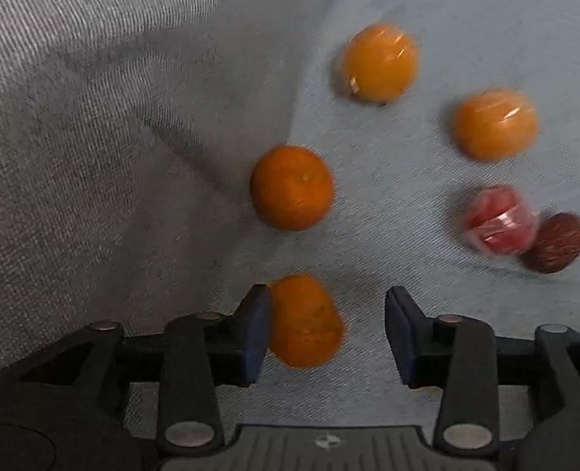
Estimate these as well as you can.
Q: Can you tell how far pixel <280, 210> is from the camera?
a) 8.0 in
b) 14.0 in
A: a
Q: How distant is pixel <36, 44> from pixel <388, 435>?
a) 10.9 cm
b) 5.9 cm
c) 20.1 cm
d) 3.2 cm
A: a
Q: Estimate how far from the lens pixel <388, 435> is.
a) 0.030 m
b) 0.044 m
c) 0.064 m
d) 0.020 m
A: c
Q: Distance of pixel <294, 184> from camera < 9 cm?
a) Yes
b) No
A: b
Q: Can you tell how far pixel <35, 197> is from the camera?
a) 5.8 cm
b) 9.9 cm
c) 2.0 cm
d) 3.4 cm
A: b
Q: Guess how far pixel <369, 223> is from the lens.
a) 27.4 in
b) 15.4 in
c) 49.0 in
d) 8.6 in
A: d
